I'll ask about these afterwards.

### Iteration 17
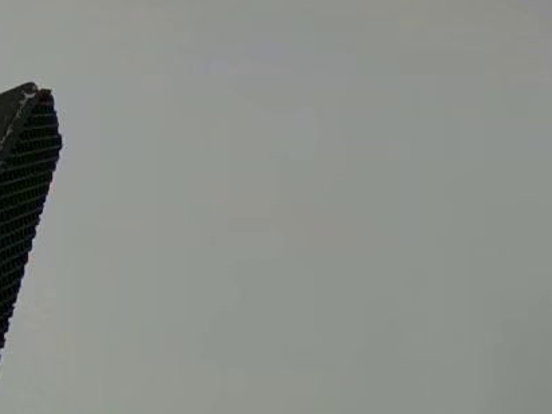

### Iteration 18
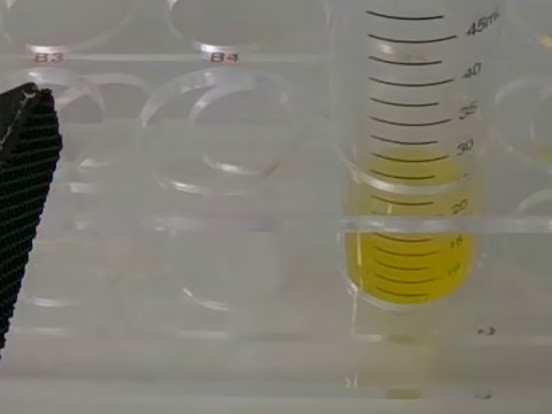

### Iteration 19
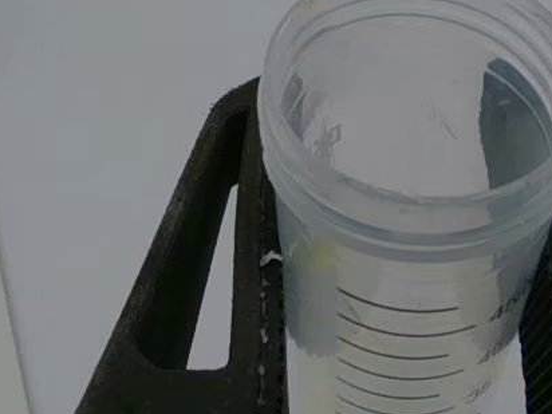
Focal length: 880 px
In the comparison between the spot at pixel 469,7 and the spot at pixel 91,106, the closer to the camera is the spot at pixel 469,7.
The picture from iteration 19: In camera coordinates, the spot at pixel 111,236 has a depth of 39 cm.
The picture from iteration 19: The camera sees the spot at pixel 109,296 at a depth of 39 cm.
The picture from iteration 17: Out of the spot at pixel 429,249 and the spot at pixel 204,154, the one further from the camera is the spot at pixel 204,154.
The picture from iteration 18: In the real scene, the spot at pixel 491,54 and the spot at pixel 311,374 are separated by 10 cm, point to point.
